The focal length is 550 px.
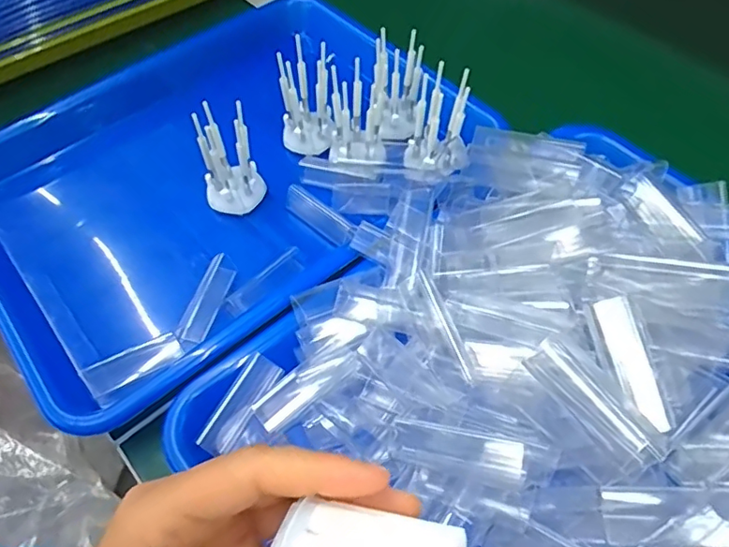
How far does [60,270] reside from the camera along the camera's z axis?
335mm

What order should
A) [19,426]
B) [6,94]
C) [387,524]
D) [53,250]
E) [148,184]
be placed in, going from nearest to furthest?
[387,524] < [53,250] < [148,184] < [6,94] < [19,426]

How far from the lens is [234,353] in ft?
0.918

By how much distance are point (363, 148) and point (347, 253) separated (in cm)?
9.3

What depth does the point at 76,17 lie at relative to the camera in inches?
16.57

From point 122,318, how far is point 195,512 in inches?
6.87

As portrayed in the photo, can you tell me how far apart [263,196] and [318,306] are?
0.114 meters

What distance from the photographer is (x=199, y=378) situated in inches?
10.68

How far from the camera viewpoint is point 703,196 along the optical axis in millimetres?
306

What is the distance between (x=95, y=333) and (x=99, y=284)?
0.117ft

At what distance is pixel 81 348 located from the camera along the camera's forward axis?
30.1 cm

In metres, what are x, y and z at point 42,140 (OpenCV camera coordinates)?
(-0.229, -0.095, 0.371)

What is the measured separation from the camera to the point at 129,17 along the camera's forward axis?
0.456m

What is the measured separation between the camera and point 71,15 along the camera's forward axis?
0.418 meters

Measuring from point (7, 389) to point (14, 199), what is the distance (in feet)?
1.620

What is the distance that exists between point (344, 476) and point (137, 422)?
0.155 m

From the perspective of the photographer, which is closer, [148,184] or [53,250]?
[53,250]

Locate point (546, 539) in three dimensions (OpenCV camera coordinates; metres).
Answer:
(0.076, 0.113, 0.235)

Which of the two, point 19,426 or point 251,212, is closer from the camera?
point 251,212

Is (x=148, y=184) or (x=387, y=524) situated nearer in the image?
(x=387, y=524)

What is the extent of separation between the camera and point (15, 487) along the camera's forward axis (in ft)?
2.162

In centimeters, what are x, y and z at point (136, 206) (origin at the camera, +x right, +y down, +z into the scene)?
(-16.0, -4.6, 36.8)

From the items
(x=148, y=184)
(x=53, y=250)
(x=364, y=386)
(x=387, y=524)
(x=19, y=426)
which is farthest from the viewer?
(x=19, y=426)
